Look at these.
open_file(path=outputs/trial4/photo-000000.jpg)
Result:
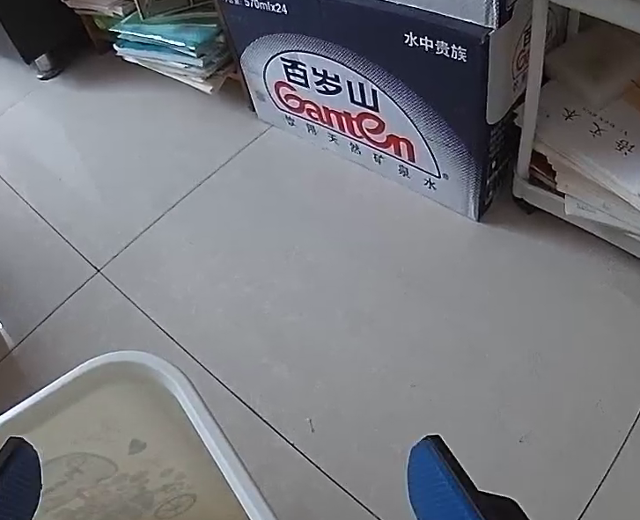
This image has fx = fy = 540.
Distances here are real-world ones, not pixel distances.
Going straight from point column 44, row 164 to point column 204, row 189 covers 32.7 cm.
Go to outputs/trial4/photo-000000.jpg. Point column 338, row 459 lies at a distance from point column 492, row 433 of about 14.3 cm.
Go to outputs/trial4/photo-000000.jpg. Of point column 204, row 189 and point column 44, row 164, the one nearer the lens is point column 204, row 189.
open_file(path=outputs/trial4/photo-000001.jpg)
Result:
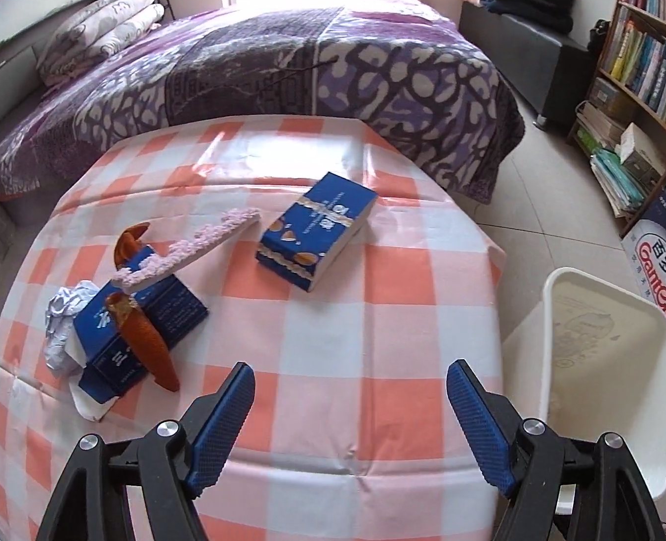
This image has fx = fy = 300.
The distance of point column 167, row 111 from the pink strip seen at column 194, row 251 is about 37.3 cm.
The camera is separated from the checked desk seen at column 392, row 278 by 23.3 cm.
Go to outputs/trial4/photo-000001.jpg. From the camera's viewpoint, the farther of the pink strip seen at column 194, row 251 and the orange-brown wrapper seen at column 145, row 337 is the pink strip.
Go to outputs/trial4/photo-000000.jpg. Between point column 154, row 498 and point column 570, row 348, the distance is 40.4 cm.
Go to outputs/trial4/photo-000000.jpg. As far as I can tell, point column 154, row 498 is 33.7 cm from the camera.
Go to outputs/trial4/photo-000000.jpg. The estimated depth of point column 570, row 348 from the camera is 49.5 cm.
